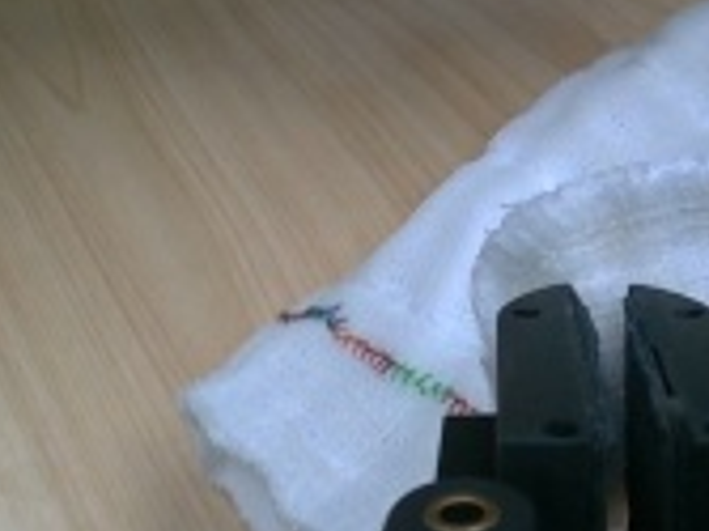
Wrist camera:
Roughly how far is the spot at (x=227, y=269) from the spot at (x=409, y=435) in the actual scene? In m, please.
Around 0.07m.
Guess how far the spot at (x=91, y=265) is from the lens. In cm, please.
Around 22cm.
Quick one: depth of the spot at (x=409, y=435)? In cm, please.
Around 16cm.
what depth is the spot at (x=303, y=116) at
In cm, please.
Around 25cm.
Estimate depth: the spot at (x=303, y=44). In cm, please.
Around 26cm.
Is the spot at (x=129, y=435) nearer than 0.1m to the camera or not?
No.
